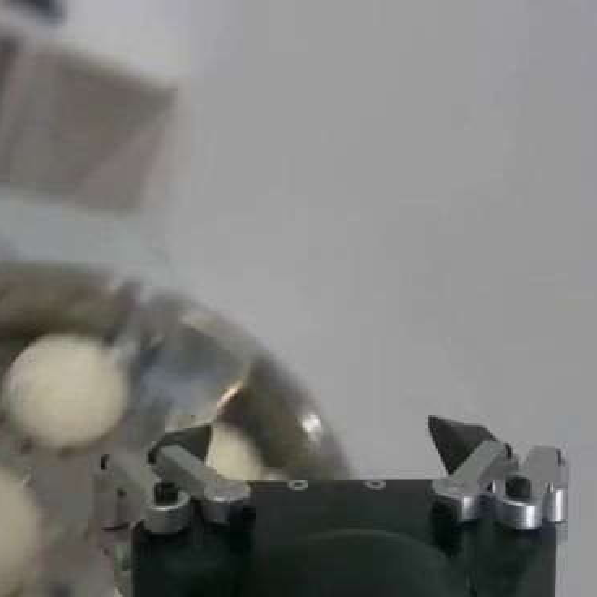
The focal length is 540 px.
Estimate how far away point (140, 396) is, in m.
0.400
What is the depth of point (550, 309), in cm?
44.6
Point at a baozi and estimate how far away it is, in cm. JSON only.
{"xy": [65, 390], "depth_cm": 33.9}
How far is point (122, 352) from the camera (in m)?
0.405
